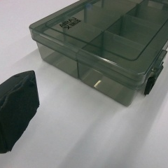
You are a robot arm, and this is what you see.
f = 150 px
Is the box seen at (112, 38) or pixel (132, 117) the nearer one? pixel (132, 117)
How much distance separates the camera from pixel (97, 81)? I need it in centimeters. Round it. 16 cm
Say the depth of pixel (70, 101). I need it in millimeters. 160 mm
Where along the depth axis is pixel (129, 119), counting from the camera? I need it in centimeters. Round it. 14 cm
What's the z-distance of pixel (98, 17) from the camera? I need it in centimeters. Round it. 22 cm
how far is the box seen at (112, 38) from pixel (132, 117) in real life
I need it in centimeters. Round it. 9 cm
